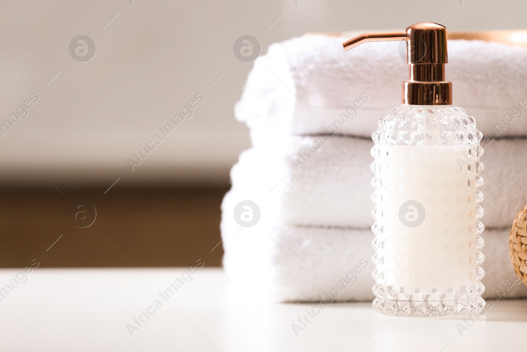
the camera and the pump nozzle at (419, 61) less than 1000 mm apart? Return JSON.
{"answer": true}
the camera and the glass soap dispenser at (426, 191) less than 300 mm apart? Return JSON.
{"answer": false}
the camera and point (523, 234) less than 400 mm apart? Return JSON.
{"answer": false}
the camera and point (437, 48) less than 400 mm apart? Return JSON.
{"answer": false}
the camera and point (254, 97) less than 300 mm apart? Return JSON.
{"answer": false}
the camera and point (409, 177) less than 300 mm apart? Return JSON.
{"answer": false}
